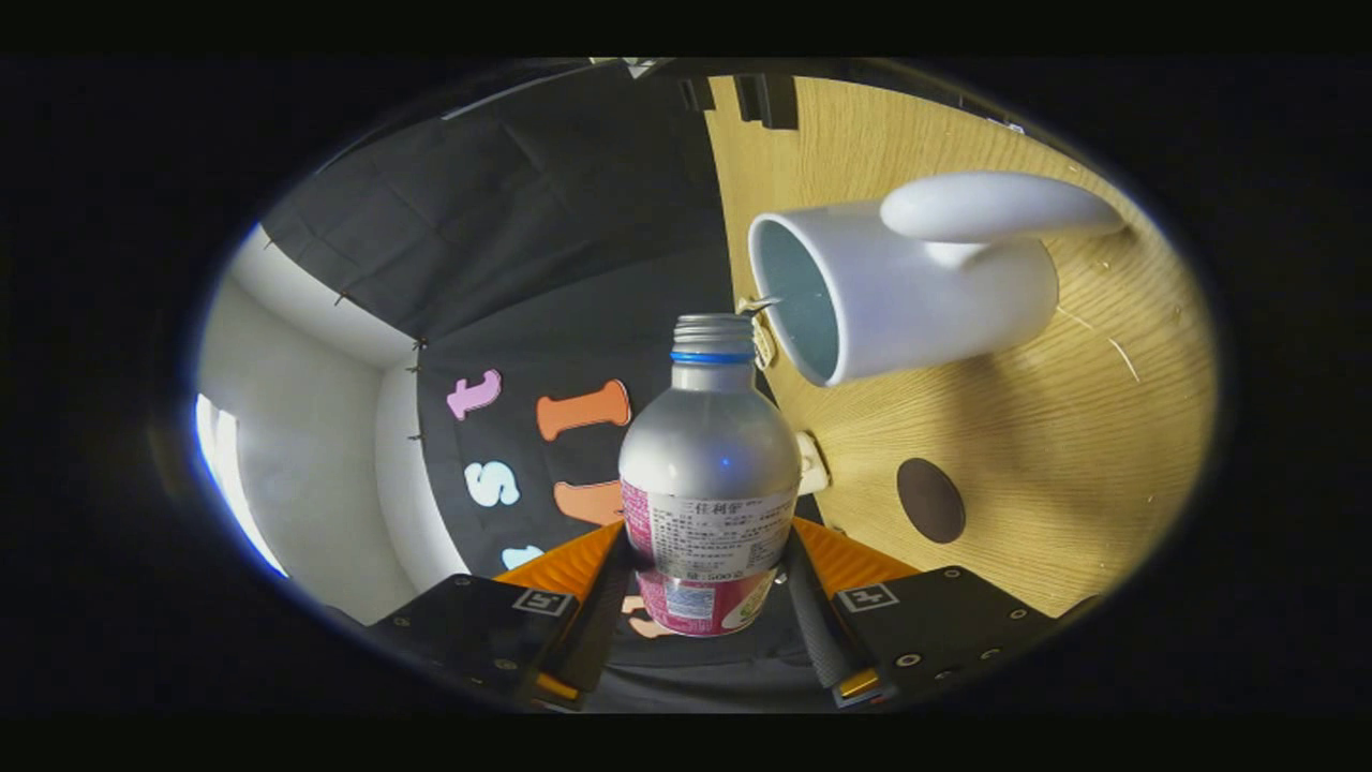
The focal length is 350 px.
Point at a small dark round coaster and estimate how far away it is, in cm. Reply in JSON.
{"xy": [930, 502], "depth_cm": 21.7}
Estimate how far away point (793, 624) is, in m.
0.792
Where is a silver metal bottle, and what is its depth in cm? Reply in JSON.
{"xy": [707, 454], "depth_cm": 9.8}
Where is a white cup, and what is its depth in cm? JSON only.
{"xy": [912, 277], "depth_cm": 8.1}
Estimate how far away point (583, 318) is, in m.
0.967
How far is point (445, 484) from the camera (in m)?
0.971
